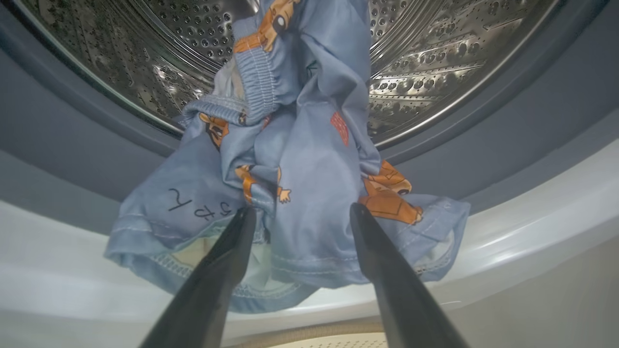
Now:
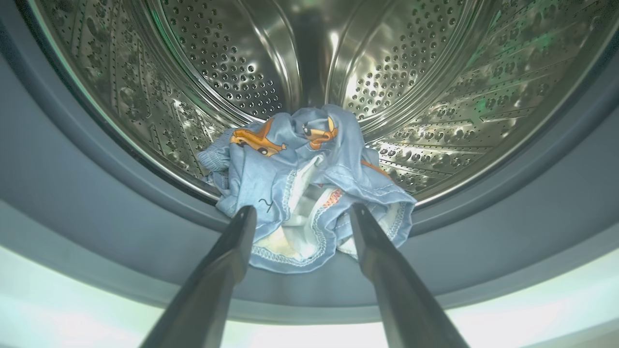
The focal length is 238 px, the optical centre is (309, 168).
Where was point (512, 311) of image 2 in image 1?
[538, 209]
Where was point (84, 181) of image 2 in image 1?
[67, 128]
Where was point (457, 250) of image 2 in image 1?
[477, 151]
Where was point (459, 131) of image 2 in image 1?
[462, 46]
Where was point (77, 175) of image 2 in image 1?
[56, 121]
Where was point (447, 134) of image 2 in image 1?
[449, 53]
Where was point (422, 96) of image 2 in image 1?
[418, 18]
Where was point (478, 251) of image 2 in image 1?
[499, 147]
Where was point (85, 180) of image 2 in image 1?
[67, 126]
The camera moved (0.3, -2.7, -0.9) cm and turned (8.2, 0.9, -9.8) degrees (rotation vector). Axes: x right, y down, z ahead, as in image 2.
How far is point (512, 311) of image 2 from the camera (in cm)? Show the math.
Match in image 1: (538, 209)
Lens distortion: too large to triangulate
Estimated depth ≈ 17.1 cm
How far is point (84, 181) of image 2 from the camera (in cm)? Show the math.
Match in image 1: (67, 128)
Lens distortion: too large to triangulate
Estimated depth ≈ 10.5 cm
